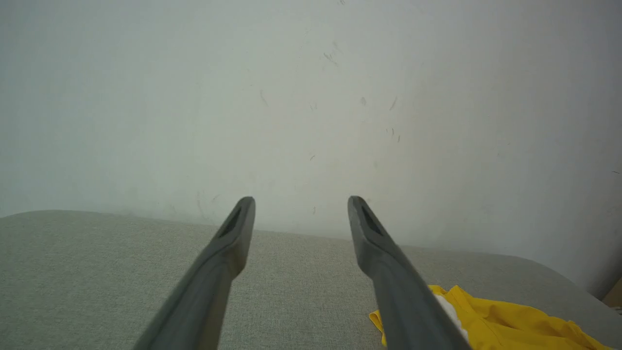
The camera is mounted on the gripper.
closest between the spot at pixel 532,33 and the spot at pixel 341,310: The spot at pixel 341,310
closest between the spot at pixel 528,303 and the spot at pixel 141,292: The spot at pixel 141,292
closest between the pale wall seen at 311,96 and the spot at pixel 185,252: The spot at pixel 185,252
closest between the spot at pixel 319,114 and the spot at pixel 317,234: The spot at pixel 319,114
the spot at pixel 532,33 ↔ the spot at pixel 319,114 distance: 19 inches
straight-line distance the spot at pixel 317,234 to the pale wall seen at 311,96: 12 inches
